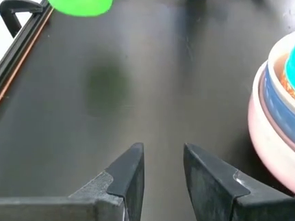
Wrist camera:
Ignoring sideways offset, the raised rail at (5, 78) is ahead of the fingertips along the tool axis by 25.5 cm.
